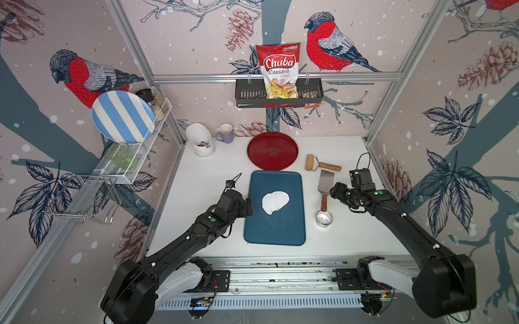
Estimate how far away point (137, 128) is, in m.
0.775
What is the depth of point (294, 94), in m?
0.895
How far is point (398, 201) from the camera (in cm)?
101.3
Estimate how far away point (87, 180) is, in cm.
61.5
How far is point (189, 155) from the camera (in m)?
1.172
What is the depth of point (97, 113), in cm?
68.1
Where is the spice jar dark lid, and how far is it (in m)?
(147, 95), 0.802 m
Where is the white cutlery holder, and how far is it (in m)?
(199, 134), 1.099 m
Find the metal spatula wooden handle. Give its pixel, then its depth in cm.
(323, 206), 85.7 cm
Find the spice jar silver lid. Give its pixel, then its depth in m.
(159, 99), 0.869 m
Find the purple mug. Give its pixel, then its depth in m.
(225, 134), 1.164 m
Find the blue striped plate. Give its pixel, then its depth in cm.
(122, 117), 74.1 cm
